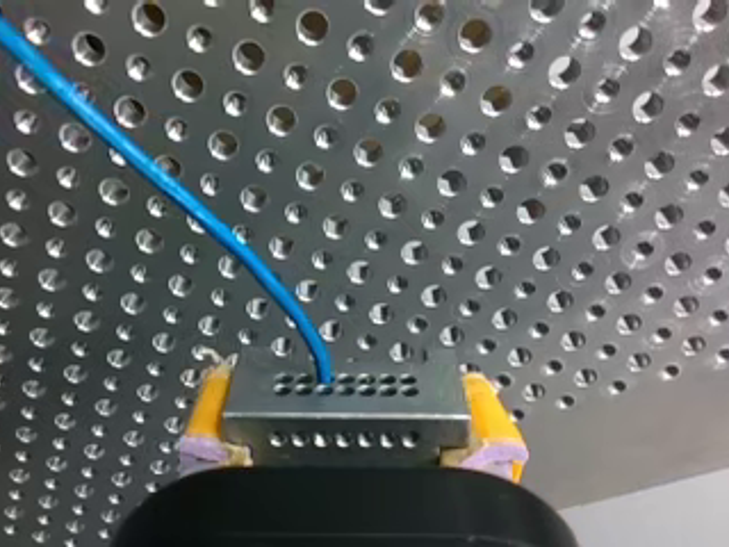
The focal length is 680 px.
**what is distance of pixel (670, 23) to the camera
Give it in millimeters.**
195mm

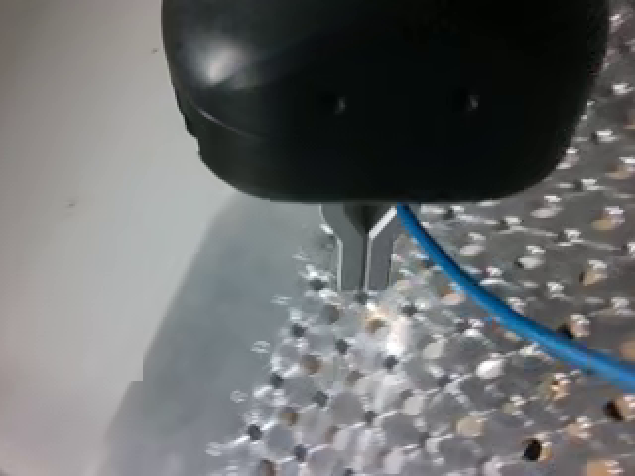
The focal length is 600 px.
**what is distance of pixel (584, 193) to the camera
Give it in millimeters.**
213mm

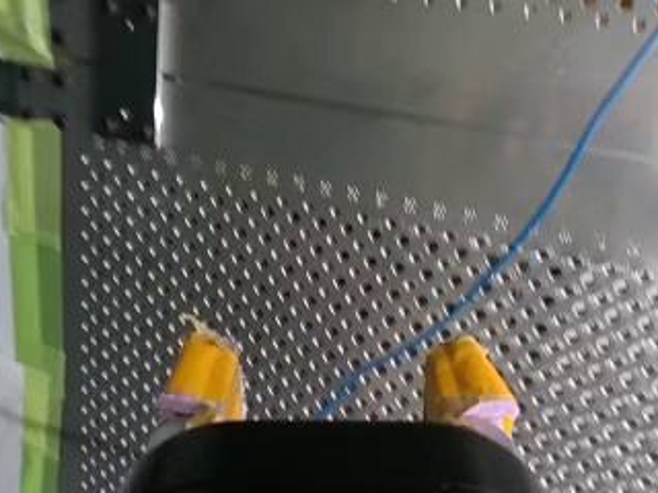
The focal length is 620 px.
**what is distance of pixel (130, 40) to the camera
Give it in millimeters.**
436mm

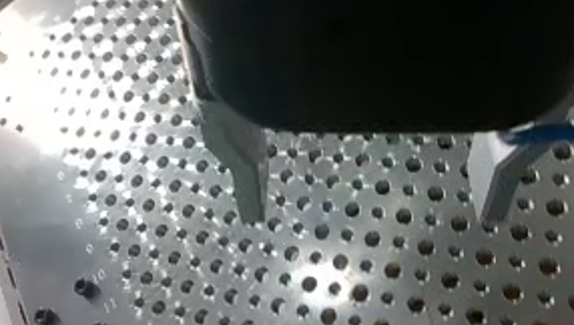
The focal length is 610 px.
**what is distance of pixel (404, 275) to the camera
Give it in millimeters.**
295mm

